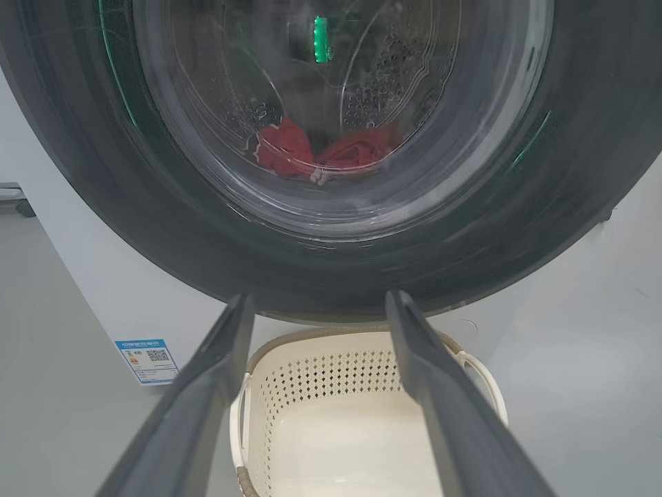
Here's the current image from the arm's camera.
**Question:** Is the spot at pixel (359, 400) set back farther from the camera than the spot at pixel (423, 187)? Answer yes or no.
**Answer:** Yes.

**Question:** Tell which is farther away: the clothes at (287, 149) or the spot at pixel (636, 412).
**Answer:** spot at pixel (636, 412)

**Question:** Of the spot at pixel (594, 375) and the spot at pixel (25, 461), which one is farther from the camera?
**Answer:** spot at pixel (594, 375)

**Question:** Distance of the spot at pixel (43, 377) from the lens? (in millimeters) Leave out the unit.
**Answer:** 492

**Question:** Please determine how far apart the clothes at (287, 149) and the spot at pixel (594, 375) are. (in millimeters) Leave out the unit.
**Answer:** 589

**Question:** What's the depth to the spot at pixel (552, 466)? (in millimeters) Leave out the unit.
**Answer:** 437

